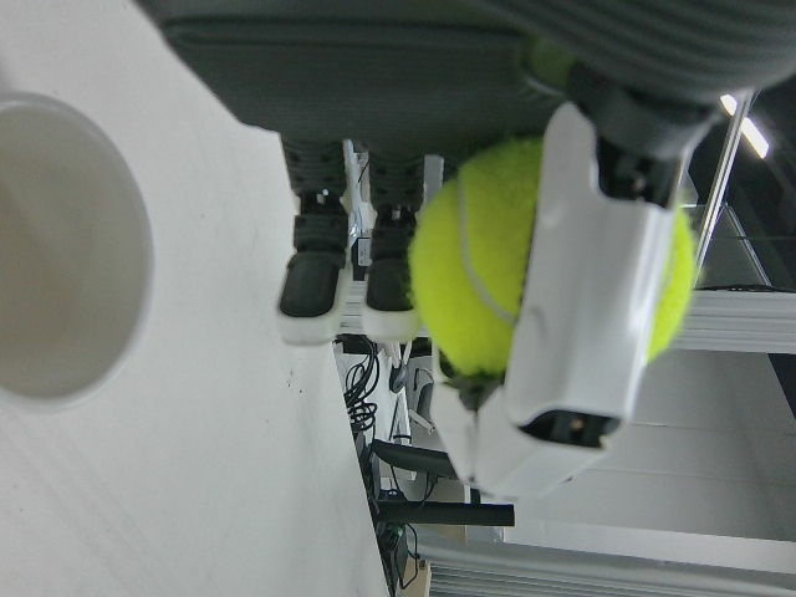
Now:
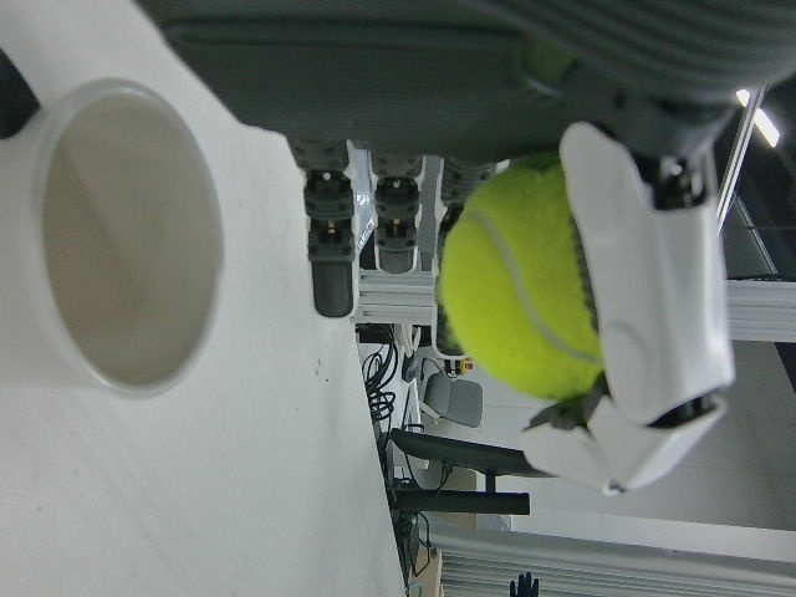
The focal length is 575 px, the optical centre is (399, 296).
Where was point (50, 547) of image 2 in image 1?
out of view
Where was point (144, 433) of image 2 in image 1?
[94, 446]
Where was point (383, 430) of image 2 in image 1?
[368, 442]
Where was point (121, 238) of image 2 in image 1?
[53, 249]
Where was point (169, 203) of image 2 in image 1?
[99, 214]
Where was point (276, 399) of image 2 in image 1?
[244, 411]
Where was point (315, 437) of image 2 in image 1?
[287, 448]
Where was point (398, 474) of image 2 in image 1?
[385, 485]
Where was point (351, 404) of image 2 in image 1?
[329, 416]
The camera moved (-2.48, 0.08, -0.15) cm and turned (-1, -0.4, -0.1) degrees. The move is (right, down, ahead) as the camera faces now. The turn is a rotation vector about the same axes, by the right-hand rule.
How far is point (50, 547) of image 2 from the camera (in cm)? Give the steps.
Match in image 1: out of view, so can't triangulate
Estimated depth ~ 26.2 cm
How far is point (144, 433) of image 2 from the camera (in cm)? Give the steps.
Match in image 1: (94, 446)
Lens distortion: small
Without the rotation = (94, 446) rotated by (1, 0.4, 0.1) degrees = (100, 434)
Parallax in x = 100 - 144 = -44 px
Pixels from centre = 100 - 399 = -299 px
Depth = (focal length * move right - pixels from centre * move ahead) / parallax = (575 * (-2.48) - (-299) * (-0.15)) / (-44) = (-1426 - 44.85) / (-44) = -1470.85 / (-44) = 33.4 cm
